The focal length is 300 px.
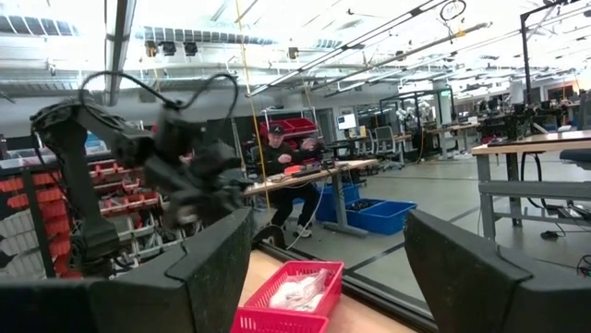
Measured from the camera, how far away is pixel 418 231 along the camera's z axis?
9.3 centimetres

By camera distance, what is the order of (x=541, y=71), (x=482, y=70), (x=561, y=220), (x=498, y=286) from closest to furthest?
(x=498, y=286) → (x=561, y=220) → (x=541, y=71) → (x=482, y=70)

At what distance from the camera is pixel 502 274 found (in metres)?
0.061

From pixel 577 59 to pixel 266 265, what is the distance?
19.548 feet

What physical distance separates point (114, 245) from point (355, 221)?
2785 millimetres

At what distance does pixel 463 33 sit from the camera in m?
4.502

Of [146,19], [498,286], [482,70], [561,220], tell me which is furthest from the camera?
[482,70]

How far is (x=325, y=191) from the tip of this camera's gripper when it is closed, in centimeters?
336.1

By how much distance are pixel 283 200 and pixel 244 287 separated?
230.0 centimetres

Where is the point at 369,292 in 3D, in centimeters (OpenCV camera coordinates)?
(11.6, 19.8, 47.9)

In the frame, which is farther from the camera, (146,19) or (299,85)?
(299,85)

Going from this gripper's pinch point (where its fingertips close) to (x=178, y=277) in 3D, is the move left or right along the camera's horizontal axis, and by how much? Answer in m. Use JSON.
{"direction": "left", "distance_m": 0.034}

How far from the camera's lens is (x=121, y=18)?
2.799 metres

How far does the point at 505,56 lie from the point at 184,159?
6.224m

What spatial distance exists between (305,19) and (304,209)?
8.843ft

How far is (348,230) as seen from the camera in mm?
3156

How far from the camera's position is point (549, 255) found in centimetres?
204.5

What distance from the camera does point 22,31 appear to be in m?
3.020

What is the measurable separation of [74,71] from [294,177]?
3625 mm

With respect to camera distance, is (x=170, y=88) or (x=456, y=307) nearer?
(x=456, y=307)

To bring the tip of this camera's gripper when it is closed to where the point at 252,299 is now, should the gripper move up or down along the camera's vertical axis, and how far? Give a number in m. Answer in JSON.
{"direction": "down", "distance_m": 0.176}

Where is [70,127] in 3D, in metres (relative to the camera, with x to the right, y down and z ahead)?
(-0.460, -0.083, 0.606)

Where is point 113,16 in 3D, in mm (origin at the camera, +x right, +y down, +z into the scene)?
(-1845, -1521, 2990)

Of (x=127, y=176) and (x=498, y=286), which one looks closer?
(x=498, y=286)

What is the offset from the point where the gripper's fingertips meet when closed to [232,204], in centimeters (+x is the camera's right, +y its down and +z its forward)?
(-10.9, 3.7, 34.6)

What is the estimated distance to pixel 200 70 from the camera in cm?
473.5

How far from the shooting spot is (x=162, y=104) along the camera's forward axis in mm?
465
